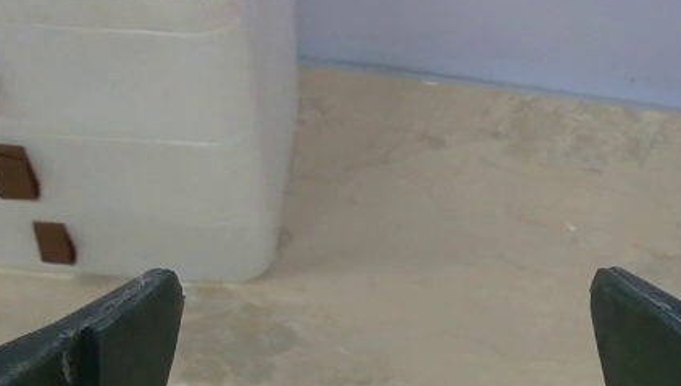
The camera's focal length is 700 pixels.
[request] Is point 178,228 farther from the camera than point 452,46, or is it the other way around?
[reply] point 452,46
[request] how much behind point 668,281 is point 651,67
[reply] about 4 inches
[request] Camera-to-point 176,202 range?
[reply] about 17 inches
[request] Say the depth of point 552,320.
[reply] about 19 inches
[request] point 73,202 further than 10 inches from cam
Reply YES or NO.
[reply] YES
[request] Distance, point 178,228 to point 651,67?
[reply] about 17 inches
